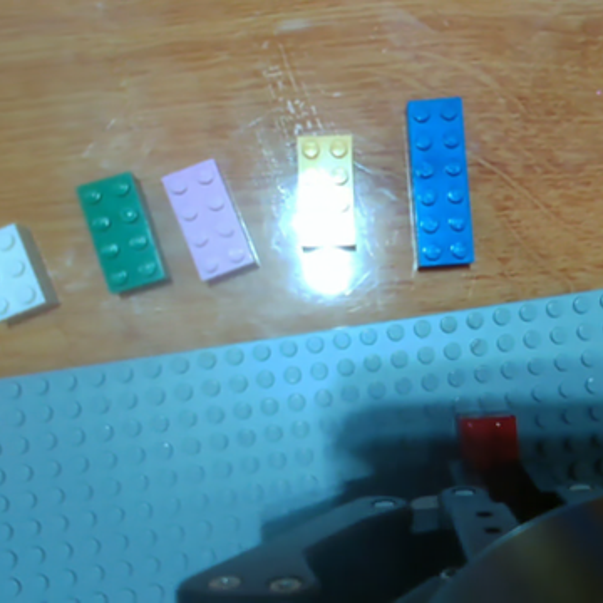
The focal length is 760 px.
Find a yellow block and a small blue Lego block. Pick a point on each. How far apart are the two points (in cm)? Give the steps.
Yellow block: at (327, 186), depth ≈ 22.0 cm
Small blue Lego block: at (434, 139), depth ≈ 22.1 cm
Difference in the image plane ≈ 3.4 cm
Depth difference = 22.1 - 22.0 = 0.1 cm
Total distance = √(difference in the image plane² + depth difference²) = √(3.4² + 0.1²) = 3.4 cm
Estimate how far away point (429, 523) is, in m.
0.136
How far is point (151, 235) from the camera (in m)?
0.220
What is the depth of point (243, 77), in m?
0.229
